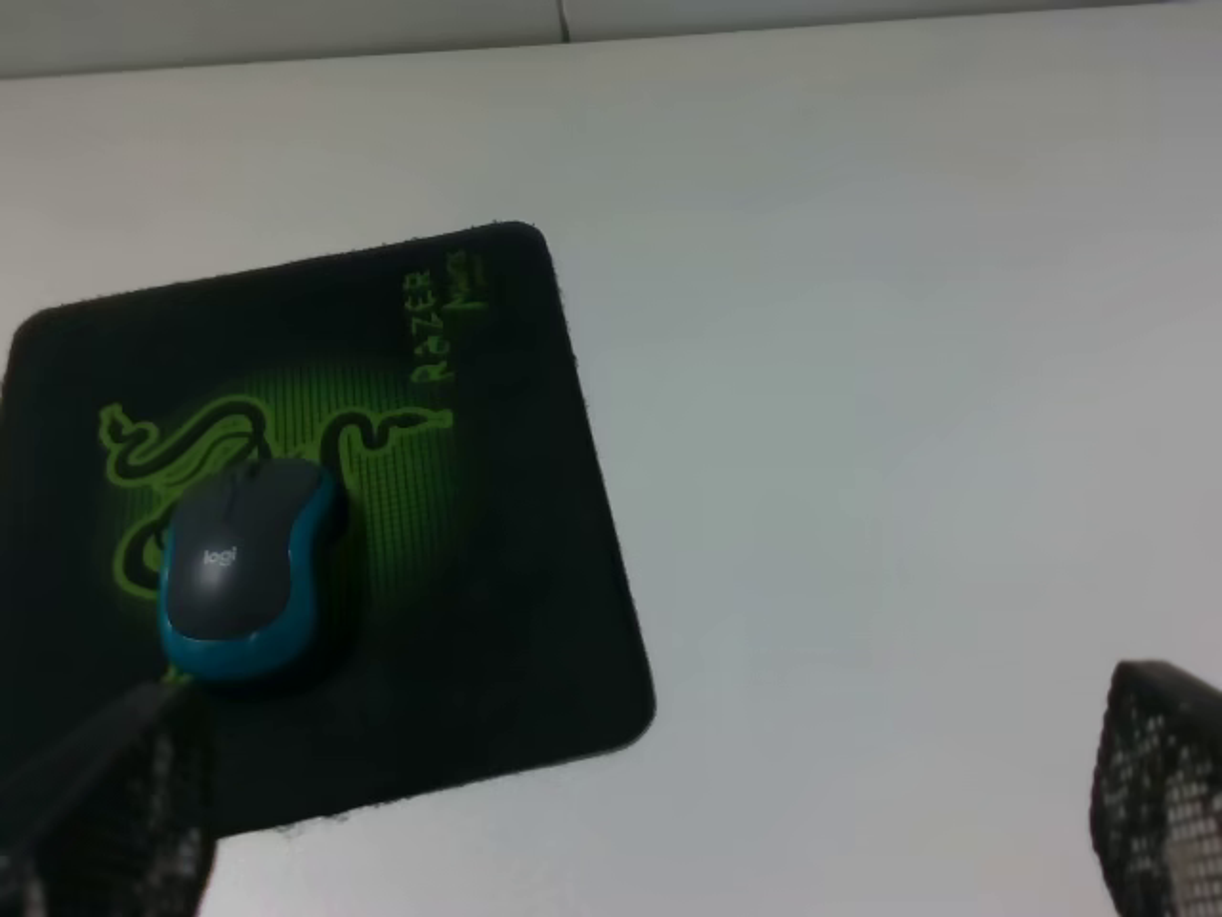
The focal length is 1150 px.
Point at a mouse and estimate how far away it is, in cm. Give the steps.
Location: (249, 533)
Endpoints: (163, 553), (317, 582)
Apparent size = √((317 - 163)² + (582 - 553)²) = 157 px
Physical size ≈ 5.5 cm
Distance = focal length × physical size / apparent size = 1150 × 5.5 / 157 = 40.3 cm
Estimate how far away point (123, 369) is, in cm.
51.2
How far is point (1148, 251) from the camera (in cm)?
49.6
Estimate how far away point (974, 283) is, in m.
0.494
